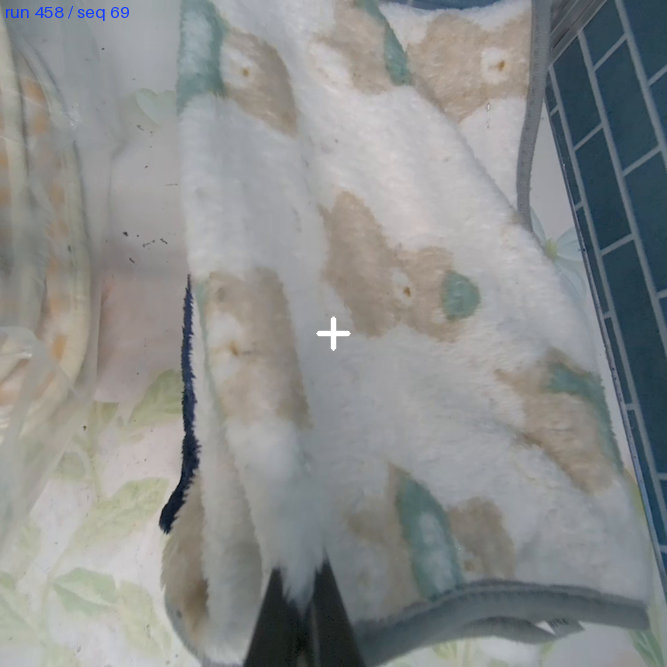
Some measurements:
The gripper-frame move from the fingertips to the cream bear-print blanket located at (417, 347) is six centimetres to the right, one centimetre up and nine centimetres forward.
